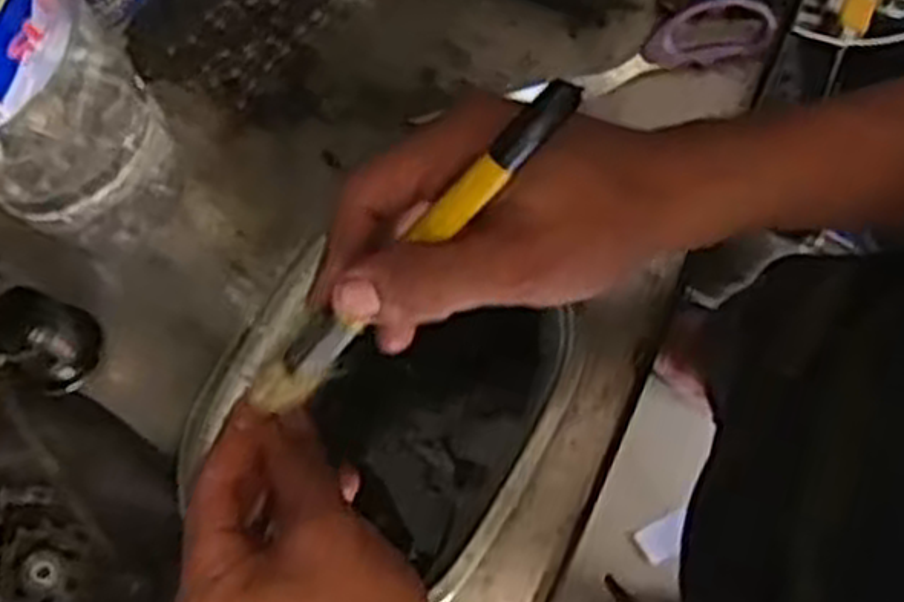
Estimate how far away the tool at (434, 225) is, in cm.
40.6
